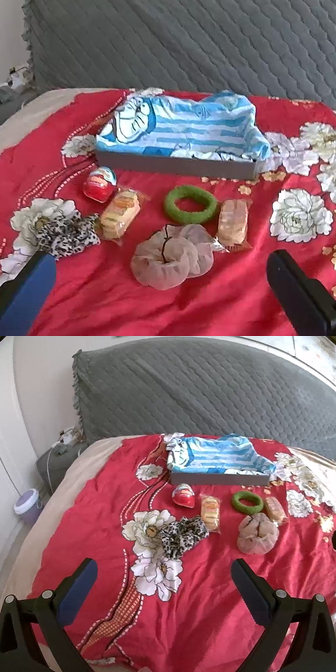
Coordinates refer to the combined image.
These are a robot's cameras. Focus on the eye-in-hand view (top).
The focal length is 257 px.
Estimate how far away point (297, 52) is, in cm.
64.6
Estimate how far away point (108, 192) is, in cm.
41.2
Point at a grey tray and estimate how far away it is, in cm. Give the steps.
Position in the image: (178, 165)
Opposite edges: (96, 159), (258, 172)
Size in pixels = √((258 − 96)² + (172 − 159)²) = 163 px
True size ≈ 30.3 cm
Depth = focal length × true size / size in pixels = 257 × 30.3 / 163 = 47.8 cm
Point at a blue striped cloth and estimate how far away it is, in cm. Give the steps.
Position in the image: (186, 129)
Opposite edges: (108, 122), (255, 126)
Size in pixels = √((255 − 108)² + (126 − 122)²) = 147 px
True size ≈ 30.7 cm
Depth = focal length × true size / size in pixels = 257 × 30.7 / 147 = 53.7 cm
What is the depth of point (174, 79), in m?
0.827
